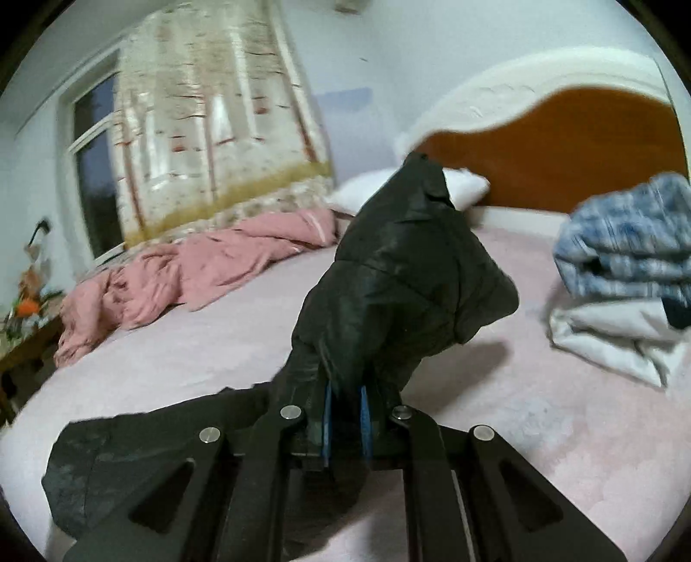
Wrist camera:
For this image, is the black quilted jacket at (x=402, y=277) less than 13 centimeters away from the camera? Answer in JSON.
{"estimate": true}

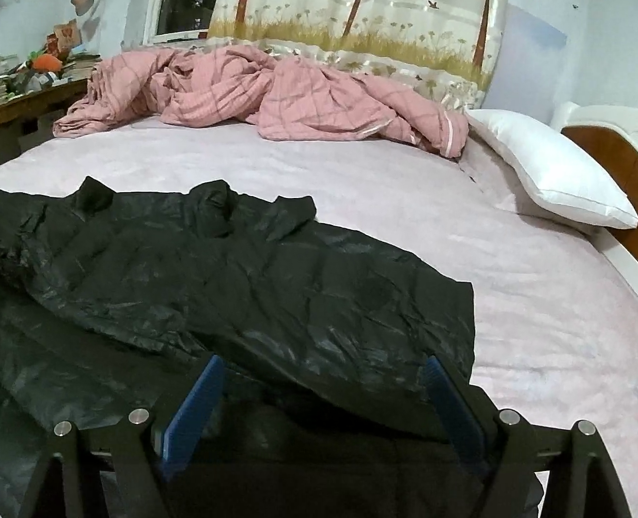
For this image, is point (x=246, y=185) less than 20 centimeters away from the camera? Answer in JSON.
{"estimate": false}

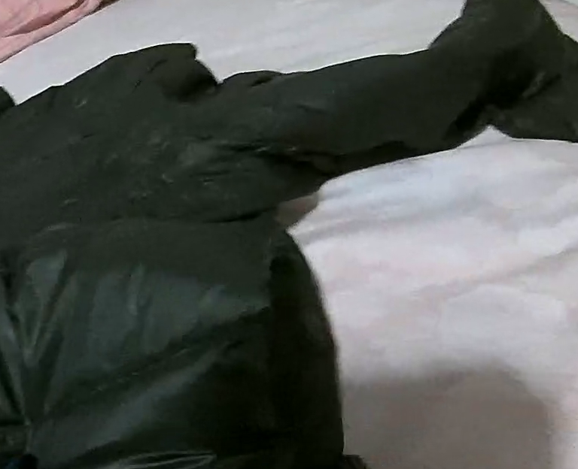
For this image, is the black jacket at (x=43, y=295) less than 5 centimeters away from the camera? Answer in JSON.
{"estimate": false}

